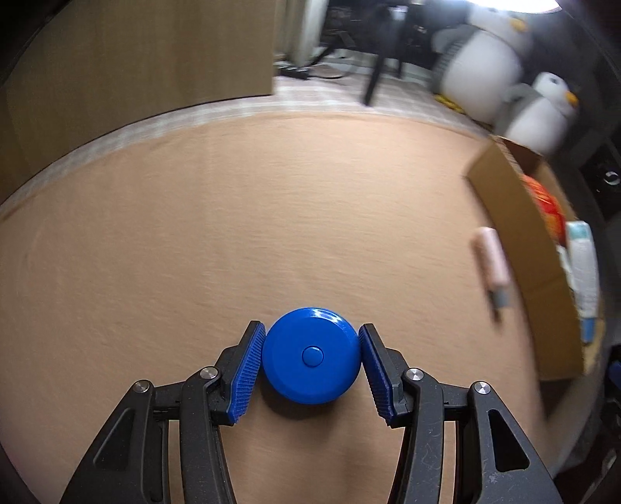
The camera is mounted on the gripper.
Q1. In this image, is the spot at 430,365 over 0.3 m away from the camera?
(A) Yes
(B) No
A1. (B)

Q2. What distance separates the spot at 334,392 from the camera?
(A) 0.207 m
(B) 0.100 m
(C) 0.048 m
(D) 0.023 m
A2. (B)

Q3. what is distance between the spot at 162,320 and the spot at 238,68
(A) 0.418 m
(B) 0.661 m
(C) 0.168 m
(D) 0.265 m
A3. (D)

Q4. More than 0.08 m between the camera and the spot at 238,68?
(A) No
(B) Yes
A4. (B)

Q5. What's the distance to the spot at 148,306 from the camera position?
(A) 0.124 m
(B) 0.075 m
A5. (A)

